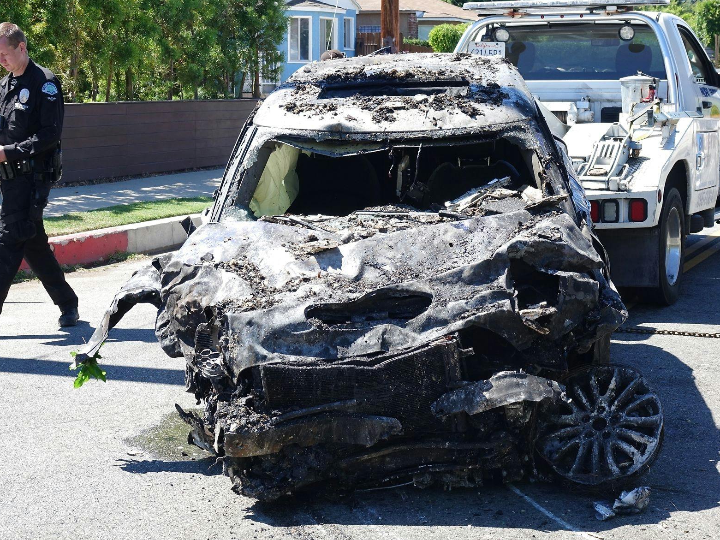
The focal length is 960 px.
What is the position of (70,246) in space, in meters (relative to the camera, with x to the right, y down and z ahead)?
(-3.00, -0.24, 10.07)

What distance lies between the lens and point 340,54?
28.8 ft

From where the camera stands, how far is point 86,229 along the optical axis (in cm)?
1073

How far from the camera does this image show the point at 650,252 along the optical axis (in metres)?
7.55

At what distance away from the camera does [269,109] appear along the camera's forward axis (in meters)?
5.84

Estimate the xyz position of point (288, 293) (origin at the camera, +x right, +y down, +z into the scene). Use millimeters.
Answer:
(-318, 102, 4267)

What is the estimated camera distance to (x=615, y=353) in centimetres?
659

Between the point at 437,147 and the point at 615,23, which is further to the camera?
the point at 615,23

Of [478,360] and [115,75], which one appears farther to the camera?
[115,75]

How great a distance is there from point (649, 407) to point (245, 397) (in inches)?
72.9

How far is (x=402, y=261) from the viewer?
14.5 ft

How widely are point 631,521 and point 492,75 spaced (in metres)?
2.93

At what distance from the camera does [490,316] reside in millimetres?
4054

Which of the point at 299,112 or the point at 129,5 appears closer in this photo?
the point at 299,112

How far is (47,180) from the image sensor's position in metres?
7.39

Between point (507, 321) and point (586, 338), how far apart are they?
468 mm

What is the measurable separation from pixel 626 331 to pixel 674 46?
304 cm

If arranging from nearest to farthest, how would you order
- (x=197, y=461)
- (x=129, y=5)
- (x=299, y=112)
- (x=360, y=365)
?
(x=360, y=365) < (x=197, y=461) < (x=299, y=112) < (x=129, y=5)

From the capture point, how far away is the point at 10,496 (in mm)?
4436

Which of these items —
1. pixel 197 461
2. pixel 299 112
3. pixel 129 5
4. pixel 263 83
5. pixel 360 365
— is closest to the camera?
pixel 360 365

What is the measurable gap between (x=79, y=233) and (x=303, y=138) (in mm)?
5579

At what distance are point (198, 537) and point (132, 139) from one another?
12.3 meters

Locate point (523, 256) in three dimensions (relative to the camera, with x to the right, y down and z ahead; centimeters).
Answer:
(74, -6, 432)
